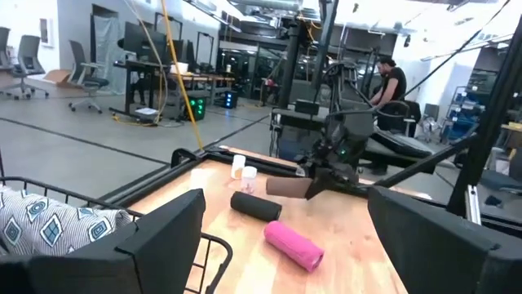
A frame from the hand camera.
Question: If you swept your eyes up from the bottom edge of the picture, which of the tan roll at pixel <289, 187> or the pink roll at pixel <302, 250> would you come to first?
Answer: the pink roll

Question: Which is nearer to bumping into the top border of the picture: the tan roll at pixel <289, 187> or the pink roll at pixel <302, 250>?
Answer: the tan roll

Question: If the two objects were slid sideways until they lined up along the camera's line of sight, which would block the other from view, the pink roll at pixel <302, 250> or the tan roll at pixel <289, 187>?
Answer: the pink roll

